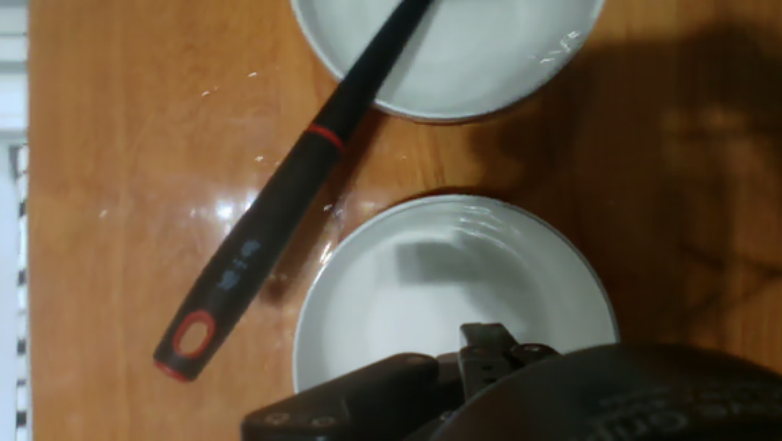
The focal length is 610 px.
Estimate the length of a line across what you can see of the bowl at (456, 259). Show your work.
Real size ≈ 15.8 cm
Edge pixels: (305, 303), (586, 262)
Size in pixels = sqrt((586 - 305)^2 + (303 - 262)^2) = 284 px
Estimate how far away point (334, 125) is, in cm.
30.3
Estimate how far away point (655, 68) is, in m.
0.426
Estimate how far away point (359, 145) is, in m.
0.417
